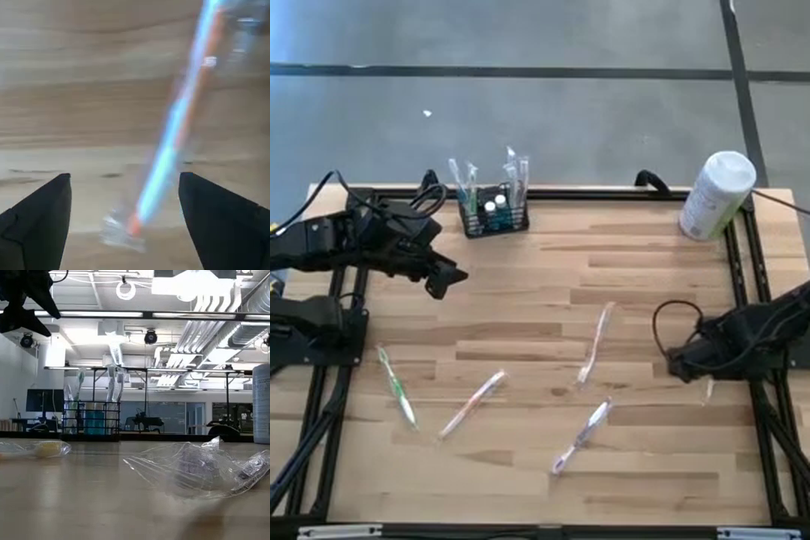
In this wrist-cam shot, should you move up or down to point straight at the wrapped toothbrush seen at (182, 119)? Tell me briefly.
It has to go up to point at the wrapped toothbrush seen at (182, 119).
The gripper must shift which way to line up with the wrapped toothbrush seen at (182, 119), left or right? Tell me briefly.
Looks like right.
